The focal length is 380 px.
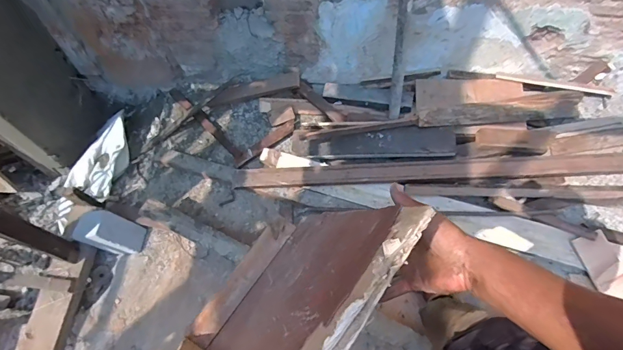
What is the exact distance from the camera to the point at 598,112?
4.566 ft

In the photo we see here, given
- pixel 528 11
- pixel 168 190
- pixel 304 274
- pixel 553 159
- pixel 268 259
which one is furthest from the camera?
pixel 168 190

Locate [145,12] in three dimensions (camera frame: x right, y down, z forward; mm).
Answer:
(-613, -601, 1395)

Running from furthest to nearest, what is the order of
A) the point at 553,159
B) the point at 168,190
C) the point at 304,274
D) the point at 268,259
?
the point at 168,190, the point at 553,159, the point at 268,259, the point at 304,274

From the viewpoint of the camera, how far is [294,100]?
1561mm

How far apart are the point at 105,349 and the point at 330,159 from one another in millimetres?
1029

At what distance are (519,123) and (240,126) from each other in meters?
1.089

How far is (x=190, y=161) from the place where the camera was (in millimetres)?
1490

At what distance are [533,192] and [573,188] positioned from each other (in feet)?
0.404

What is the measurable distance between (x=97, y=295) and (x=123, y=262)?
140 millimetres

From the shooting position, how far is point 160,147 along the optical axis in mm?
1608

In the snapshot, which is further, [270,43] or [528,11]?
[270,43]

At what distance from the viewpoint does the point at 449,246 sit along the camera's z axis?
16.89 inches

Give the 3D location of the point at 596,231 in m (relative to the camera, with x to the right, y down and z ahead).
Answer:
(0.959, 0.190, 1.270)

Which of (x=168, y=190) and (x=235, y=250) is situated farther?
(x=168, y=190)

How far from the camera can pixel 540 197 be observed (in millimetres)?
1332

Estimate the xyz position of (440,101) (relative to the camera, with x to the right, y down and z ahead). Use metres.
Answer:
(0.505, -0.289, 1.475)

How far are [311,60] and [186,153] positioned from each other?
2.056 feet

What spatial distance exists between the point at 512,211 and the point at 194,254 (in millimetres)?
1155

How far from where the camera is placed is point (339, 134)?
1428 mm

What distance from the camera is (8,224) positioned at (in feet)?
3.524

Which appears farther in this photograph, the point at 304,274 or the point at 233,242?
the point at 233,242

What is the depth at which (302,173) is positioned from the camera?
1.396 meters
